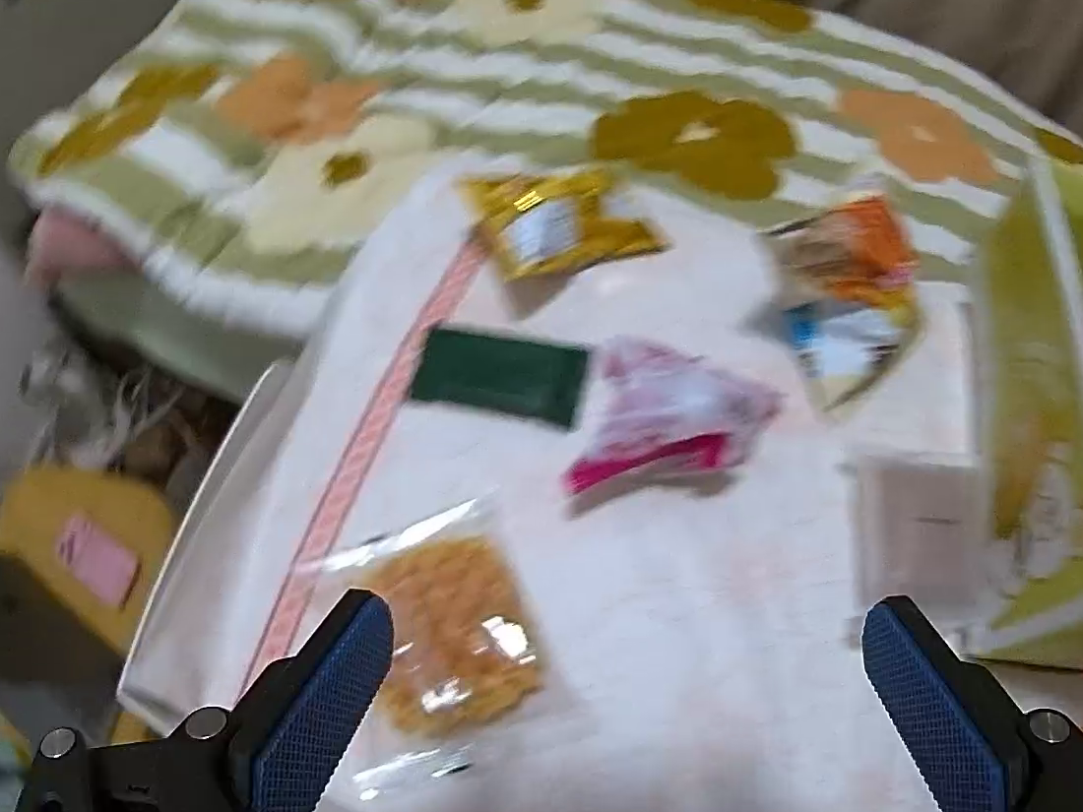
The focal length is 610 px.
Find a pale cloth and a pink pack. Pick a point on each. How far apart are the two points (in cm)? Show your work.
Pale cloth: at (680, 696), depth ≈ 26.3 cm
Pink pack: at (666, 425), depth ≈ 26.6 cm
Gap across the image ≈ 12.6 cm
Depth gap = 26.6 − 26.3 = 0.3 cm
Total distance = √(gap across the image² + depth gap²) = √(12.6² + 0.3²) = 12.6 cm
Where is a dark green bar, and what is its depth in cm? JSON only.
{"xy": [498, 376], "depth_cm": 32.6}
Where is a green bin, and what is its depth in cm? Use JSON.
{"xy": [1040, 381], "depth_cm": 26.8}
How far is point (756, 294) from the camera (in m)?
0.381
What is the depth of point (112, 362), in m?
0.888
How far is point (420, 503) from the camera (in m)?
0.293
